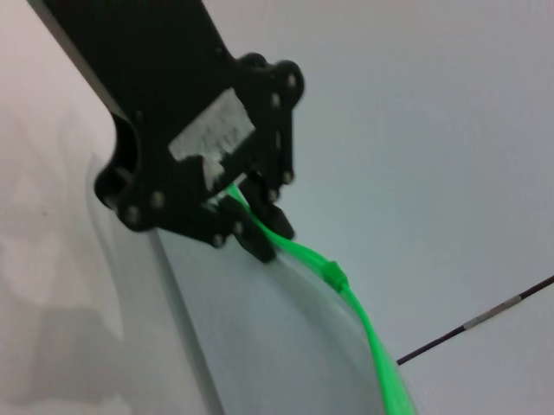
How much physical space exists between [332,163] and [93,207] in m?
0.203

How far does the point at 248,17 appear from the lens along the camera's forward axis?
49.6 cm

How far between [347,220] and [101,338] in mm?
228

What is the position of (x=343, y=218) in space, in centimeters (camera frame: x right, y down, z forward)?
(5.2, 0.8, 45.0)

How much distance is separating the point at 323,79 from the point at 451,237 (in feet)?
0.571

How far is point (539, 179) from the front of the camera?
365 mm

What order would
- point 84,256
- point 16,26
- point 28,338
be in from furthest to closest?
point 16,26
point 84,256
point 28,338

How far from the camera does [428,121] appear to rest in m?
0.404

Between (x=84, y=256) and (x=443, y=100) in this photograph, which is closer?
(x=84, y=256)

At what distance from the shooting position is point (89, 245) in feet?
1.070

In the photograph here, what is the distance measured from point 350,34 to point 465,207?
0.564ft

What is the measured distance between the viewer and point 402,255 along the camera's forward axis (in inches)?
16.46

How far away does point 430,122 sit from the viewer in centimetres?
40.4

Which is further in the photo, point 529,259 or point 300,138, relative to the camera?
point 300,138

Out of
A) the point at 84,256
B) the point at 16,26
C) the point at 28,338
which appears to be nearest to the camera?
the point at 28,338

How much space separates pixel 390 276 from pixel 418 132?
117mm

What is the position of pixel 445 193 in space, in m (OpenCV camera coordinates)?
(0.123, -0.012, 0.399)

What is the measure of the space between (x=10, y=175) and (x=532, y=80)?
0.343 m

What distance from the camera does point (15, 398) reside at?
24.0 centimetres

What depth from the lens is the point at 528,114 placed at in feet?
1.203

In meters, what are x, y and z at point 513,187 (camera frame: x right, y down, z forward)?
(0.163, -0.015, 0.373)

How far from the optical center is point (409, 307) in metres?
0.416

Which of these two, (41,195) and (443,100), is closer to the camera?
(41,195)
